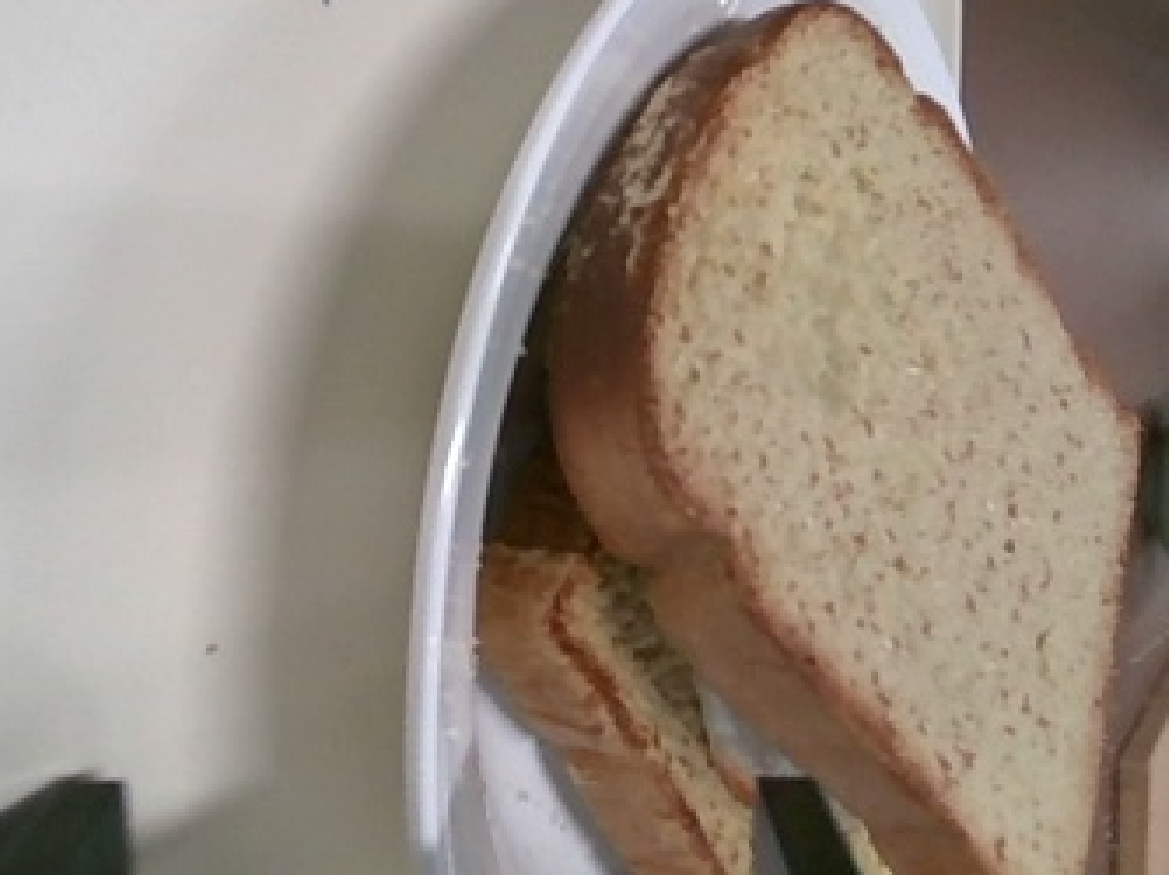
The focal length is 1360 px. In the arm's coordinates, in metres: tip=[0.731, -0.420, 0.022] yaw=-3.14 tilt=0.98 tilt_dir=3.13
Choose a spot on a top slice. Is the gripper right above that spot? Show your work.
Top slice: pixel (831, 404)
Where the gripper would land: (293, 783)
Error right in the picture ≈ 0.058 m
Error up in the picture ≈ 0.046 m
Picture right, in the arm's axes = (cos(yaw), sin(yaw)) = (cos(-3.14), sin(-3.14)) = (-1.000, -0.002)
Picture up, in the arm's axes = (-sin(yaw), cos(yaw)) = (0.002, -1.000)
Move = error right × picture right + error up × picture up = 0.058 × (-1.000, -0.002) + 0.046 × (0.002, -1.000) = (-0.058, -0.046) m
Target = tip + move = (0.731, -0.420) + (-0.058, -0.046) = (0.673, -0.466) m
Length of the move = √((-0.058)² + (-0.046)²) = 0.074 m
Lined up (within 0.02 m)? 0.074 ≥ 0.02, so no
